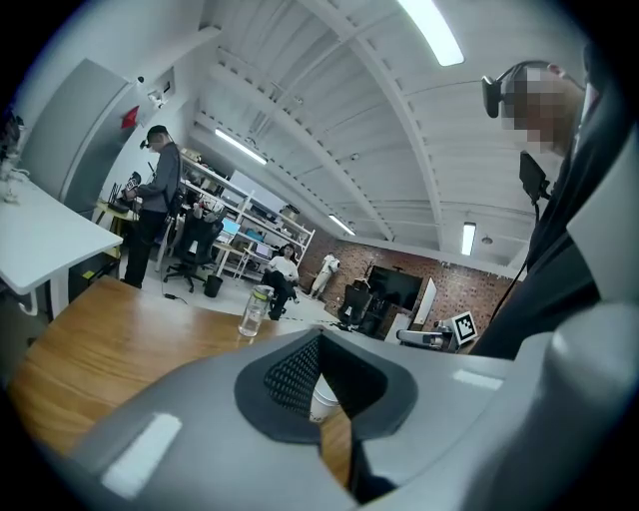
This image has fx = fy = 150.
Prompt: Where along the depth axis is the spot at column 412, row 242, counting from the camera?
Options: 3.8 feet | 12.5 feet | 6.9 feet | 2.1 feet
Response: 12.5 feet

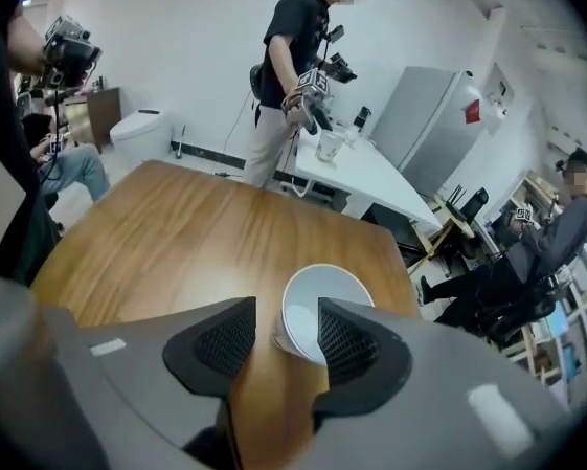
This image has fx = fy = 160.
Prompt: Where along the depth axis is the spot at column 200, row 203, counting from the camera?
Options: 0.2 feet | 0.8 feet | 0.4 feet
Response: 0.8 feet

